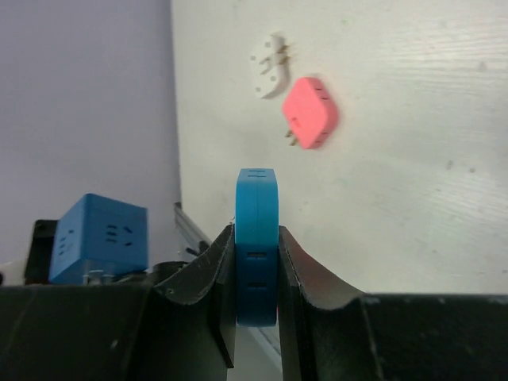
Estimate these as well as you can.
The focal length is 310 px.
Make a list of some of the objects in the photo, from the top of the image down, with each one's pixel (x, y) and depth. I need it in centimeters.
- pink plug adapter: [309, 110], 31.2 cm
- blue power strip cube: [256, 222], 11.4 cm
- blue power strip cube: [105, 236], 24.8 cm

